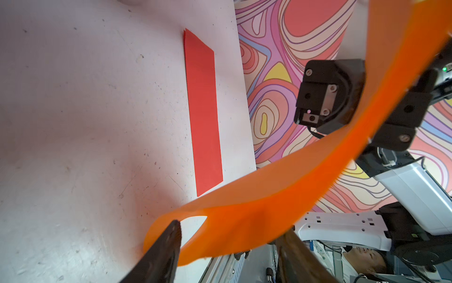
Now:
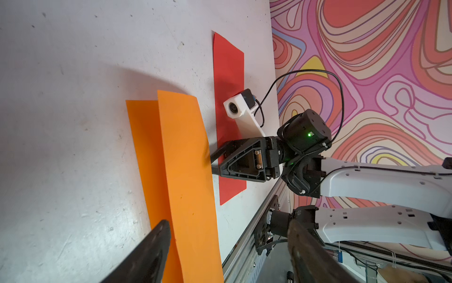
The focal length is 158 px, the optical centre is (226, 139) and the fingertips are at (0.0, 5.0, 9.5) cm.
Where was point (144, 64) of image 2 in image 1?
[96, 83]
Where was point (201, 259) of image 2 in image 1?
out of view
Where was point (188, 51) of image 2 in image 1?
[149, 64]
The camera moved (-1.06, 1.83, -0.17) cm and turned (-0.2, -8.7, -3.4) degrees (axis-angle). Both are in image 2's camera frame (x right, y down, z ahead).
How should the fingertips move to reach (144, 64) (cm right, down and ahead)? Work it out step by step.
In image 1: (96, 83)
Lens distortion: small, but non-square pixels can throw off triangulation
Depth ≈ 17.8 cm
Right of the camera ≈ -9.2 cm
Down from the camera ≈ -7.8 cm
Offset = (right, down, depth) - fingertips = (-9.2, -7.8, 17.8) - (0.0, 5.0, 9.5) = (-9.2, -12.8, 8.3) cm
Between the fingers? no
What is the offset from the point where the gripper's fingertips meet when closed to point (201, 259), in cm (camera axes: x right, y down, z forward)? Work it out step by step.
In image 1: out of view, so can't triangulate
Depth ≈ 19.5 cm
Right of the camera ≈ -3.1 cm
Down from the camera ≈ 13.9 cm
Offset = (right, down, depth) - fingertips = (-3.1, 13.9, 19.5) - (0.0, 5.0, 9.5) = (-3.1, 8.9, 10.0) cm
Between the fingers? no
